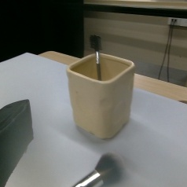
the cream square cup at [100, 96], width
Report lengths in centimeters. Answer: about 9.8 centimeters
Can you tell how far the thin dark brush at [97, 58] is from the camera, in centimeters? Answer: about 28.3 centimeters
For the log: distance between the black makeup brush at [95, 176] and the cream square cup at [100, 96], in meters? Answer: about 0.097 meters
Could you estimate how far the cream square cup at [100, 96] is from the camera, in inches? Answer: about 8.6 inches
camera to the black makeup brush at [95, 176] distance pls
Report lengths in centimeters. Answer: about 20.2 centimeters
